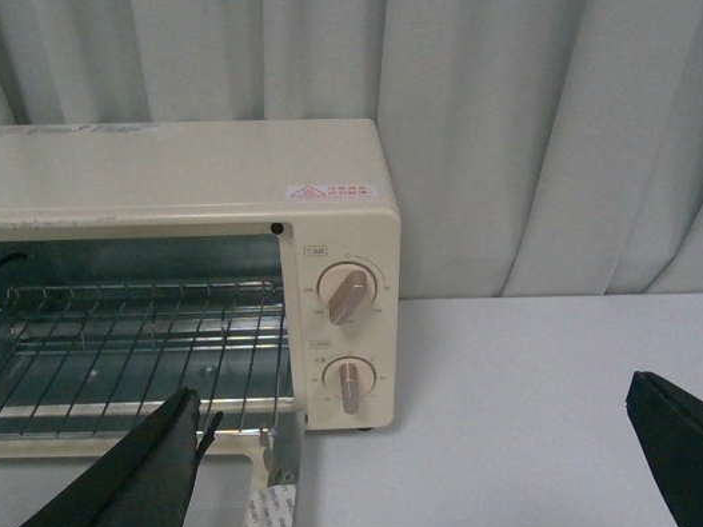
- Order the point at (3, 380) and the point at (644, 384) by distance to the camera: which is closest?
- The point at (644, 384).
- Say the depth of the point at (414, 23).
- Approximately 42.5 centimeters.
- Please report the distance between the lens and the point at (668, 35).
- Approximately 41.6 centimeters.
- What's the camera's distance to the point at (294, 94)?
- Approximately 46.1 centimeters.
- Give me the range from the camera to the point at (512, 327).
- Approximately 55.2 centimeters.
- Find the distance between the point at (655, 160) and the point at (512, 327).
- Approximately 20.9 centimeters.
